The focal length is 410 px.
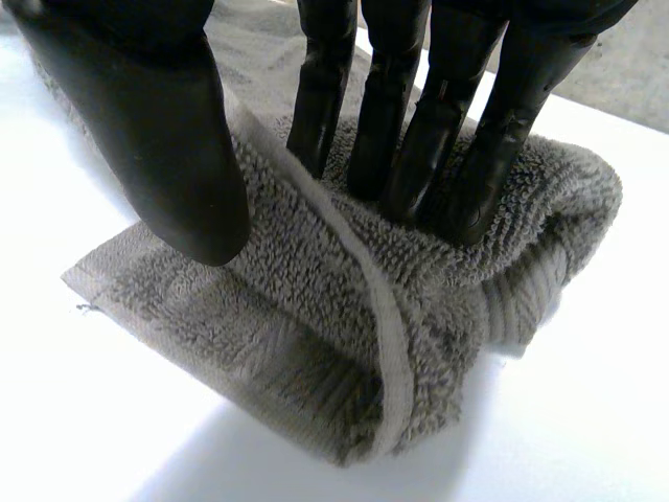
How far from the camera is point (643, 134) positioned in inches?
21.11

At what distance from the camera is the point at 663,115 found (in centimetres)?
55.9

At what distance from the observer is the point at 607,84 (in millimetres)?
581

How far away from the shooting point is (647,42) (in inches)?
21.26

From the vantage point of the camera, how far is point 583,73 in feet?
1.941

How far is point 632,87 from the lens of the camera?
56.6cm

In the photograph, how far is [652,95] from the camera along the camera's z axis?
558 millimetres

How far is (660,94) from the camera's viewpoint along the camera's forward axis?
0.553 meters

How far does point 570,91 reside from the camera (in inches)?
23.94
